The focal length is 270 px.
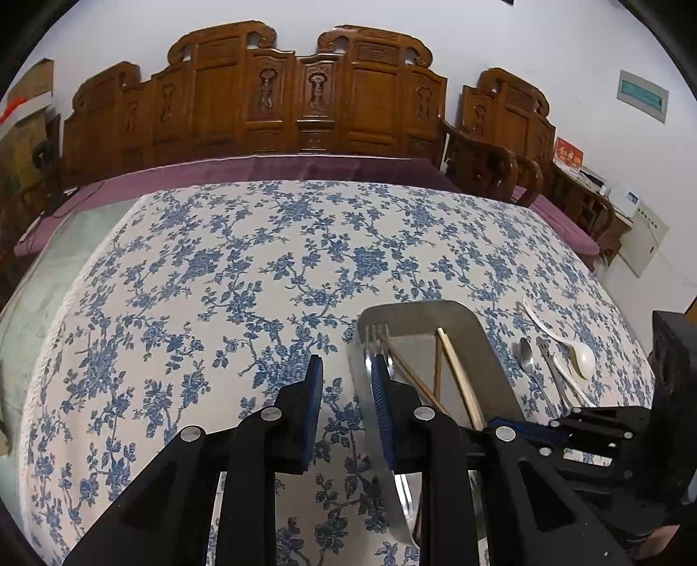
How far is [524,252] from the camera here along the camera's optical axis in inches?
17.96

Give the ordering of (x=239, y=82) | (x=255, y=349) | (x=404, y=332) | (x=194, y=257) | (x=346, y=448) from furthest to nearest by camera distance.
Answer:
(x=239, y=82) > (x=194, y=257) > (x=404, y=332) > (x=255, y=349) > (x=346, y=448)

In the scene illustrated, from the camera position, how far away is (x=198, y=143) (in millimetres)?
922

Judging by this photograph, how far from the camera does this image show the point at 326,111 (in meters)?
0.955

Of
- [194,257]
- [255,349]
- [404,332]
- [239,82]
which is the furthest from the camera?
[239,82]

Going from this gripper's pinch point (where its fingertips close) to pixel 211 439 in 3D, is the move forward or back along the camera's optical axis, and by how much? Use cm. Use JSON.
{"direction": "back", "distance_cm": 5.8}

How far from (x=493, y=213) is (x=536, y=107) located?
3.987 feet

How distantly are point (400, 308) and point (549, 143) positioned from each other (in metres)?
1.719

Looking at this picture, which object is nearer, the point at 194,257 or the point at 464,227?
the point at 194,257

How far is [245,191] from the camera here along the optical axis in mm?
484

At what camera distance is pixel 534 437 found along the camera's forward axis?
120mm

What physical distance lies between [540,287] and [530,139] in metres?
1.336

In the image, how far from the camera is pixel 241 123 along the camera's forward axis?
3.018 ft

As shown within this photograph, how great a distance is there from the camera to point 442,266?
0.381m

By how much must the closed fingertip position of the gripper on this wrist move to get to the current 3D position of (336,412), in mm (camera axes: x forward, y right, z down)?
(87, -10, 67)

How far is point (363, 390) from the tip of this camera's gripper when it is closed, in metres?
0.117

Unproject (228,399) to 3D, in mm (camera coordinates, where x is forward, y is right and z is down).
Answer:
(211, -107, 92)

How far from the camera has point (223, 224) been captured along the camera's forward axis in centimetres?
39.8

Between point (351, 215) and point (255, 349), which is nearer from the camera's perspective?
point (255, 349)

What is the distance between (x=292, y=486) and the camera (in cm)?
16.8

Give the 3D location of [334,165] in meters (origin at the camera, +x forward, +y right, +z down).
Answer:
(0.933, -0.052, -0.497)

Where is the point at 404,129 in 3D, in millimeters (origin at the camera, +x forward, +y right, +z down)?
(1036, 258, -761)

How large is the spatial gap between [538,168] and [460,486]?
0.981 metres

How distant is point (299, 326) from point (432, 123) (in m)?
1.218

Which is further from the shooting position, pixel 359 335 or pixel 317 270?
pixel 317 270

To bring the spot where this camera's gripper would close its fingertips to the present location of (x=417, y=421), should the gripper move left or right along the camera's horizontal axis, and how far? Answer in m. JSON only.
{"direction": "right", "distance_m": 0.023}

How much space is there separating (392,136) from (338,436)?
121.4 centimetres
